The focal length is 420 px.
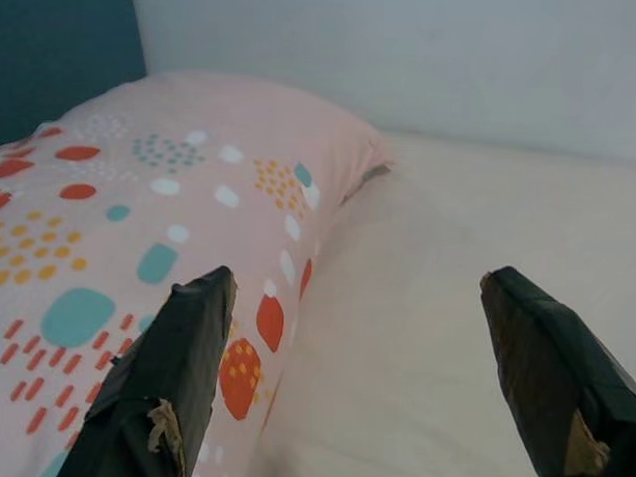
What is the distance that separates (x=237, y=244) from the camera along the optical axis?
26.7cm

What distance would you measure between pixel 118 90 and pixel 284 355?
0.370 m

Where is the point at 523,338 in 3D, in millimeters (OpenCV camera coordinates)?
(41, 20, 84)

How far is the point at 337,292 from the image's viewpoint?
41.1cm

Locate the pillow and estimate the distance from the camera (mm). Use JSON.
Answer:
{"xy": [111, 248], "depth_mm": 225}

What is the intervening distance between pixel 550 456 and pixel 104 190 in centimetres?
26.8

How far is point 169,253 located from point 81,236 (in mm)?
46

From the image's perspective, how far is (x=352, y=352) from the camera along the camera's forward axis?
35.3 centimetres

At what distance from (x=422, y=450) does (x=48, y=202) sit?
28.4cm

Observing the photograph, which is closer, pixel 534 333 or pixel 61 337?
pixel 534 333

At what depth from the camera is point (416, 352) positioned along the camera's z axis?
14.07 inches

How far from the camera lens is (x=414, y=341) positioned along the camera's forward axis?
36.6cm

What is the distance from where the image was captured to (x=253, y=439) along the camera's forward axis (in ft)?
0.713

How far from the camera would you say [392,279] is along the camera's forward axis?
1.420 feet

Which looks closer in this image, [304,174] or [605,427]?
[605,427]

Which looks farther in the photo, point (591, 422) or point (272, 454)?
point (272, 454)

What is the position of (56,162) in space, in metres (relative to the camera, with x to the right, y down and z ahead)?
(-0.182, -0.053, 0.293)

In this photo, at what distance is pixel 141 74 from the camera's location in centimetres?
81.9
